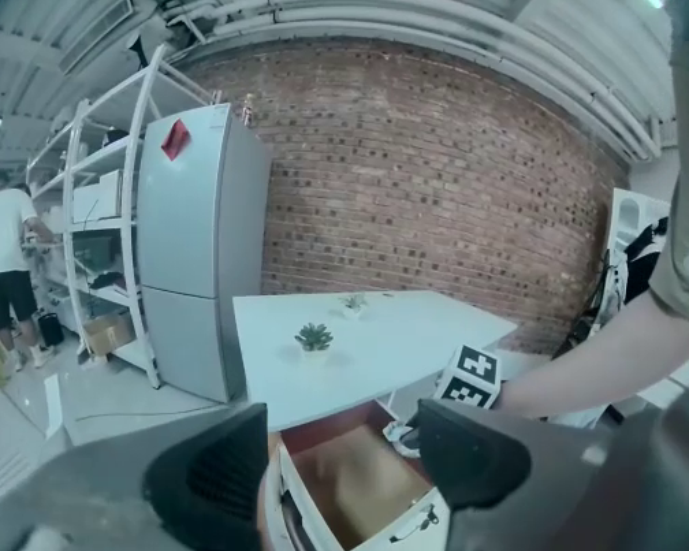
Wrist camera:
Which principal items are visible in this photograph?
The photograph shows a refrigerator, a shelving unit, a white table, two small potted plants, an open drawer, gripper fingers, a person at the left and another person's arm at the right.
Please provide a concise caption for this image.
Gripper view of a workshop interior
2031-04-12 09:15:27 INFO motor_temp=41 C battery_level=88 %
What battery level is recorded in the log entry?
The recorded battery level is 88 %.
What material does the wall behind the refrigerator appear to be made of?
Brick.
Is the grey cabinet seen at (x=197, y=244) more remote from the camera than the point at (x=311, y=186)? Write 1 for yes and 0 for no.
0
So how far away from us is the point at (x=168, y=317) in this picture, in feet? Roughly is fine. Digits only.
3
